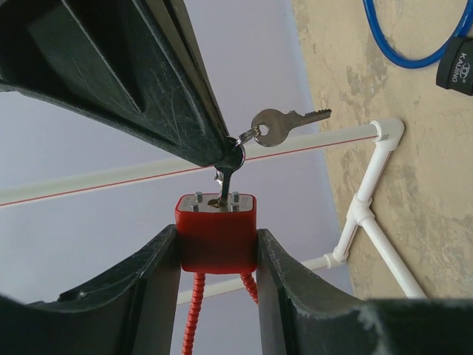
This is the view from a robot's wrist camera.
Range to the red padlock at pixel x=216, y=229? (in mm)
Around 126 mm.
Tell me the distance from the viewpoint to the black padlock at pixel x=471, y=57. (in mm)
Around 335 mm.
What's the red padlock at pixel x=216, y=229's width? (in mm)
Around 31 mm.
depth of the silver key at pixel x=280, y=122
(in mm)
Around 124 mm.
